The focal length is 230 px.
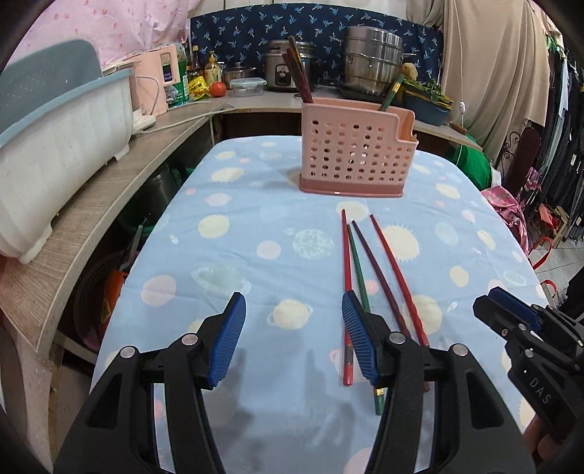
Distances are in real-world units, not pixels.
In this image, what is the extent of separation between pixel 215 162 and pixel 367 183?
310 millimetres

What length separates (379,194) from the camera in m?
0.35

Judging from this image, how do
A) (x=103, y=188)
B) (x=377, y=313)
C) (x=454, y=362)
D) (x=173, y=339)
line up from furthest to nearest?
1. (x=103, y=188)
2. (x=377, y=313)
3. (x=173, y=339)
4. (x=454, y=362)

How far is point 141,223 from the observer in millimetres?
524

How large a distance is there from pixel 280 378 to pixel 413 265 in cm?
20.6

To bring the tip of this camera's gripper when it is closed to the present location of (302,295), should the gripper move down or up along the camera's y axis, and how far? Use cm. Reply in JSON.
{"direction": "down", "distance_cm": 2.7}

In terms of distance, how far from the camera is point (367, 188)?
0.35 metres

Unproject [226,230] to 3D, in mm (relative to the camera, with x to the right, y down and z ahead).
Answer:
(-89, -7, 293)

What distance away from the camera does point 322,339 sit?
195 mm

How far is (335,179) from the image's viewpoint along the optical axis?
342 mm

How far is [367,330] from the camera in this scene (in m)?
0.08

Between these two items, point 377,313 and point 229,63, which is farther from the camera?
point 229,63

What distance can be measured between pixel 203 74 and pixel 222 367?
3.971ft

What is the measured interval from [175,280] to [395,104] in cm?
102.7

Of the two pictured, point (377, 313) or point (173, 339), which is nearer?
point (173, 339)

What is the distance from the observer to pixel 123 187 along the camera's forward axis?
259 millimetres

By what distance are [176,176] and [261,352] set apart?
2.088ft

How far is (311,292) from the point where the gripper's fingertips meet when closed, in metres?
0.11

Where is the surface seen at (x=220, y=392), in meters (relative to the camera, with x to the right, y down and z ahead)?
(-0.063, 0.137, 0.154)

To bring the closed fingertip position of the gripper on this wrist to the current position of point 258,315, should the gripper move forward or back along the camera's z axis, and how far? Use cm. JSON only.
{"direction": "forward", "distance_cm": 8.1}

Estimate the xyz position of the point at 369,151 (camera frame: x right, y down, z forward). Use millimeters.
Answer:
(112, -125, 300)

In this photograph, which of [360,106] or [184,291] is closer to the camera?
[184,291]

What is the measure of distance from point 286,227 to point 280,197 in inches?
2.73

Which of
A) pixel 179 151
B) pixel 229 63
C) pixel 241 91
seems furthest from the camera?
pixel 229 63

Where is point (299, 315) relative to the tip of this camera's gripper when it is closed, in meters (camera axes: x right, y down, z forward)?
(0.006, 0.044, 0.082)

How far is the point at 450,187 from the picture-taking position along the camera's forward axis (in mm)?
404

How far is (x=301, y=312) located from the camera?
21.5 cm
